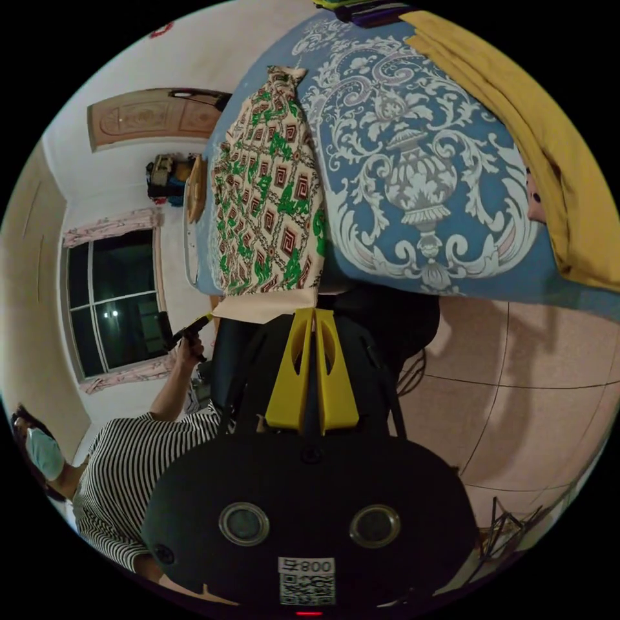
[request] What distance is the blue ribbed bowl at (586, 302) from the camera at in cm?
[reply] blue ribbed bowl not found
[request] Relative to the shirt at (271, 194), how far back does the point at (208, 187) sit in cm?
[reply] around 52.3 cm
